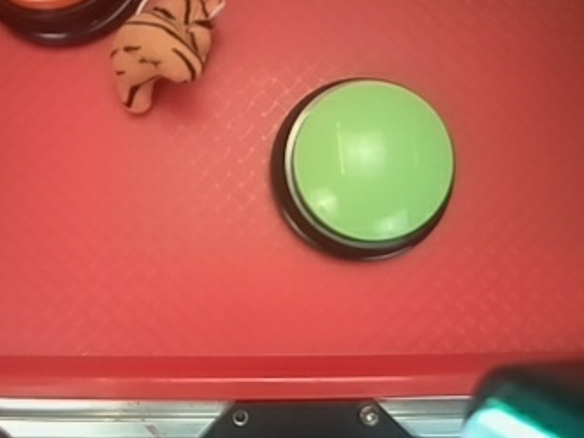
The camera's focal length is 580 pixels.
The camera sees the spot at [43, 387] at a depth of 253 millimetres.
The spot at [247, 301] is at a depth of 277 millimetres.
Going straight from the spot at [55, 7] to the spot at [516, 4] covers 230 millimetres.
